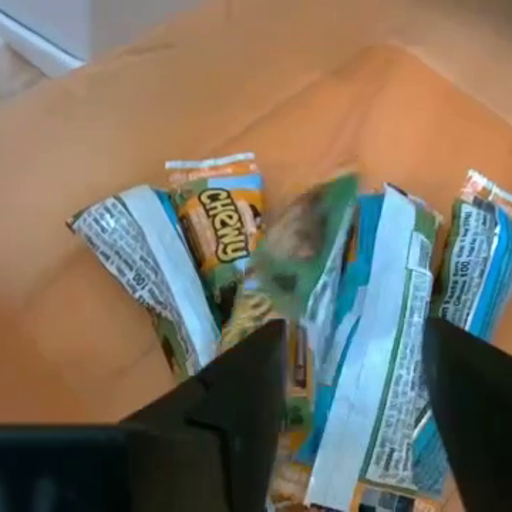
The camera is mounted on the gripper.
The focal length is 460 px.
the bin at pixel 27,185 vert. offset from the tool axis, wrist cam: 1 inch up.
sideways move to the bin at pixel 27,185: 4 inches left.
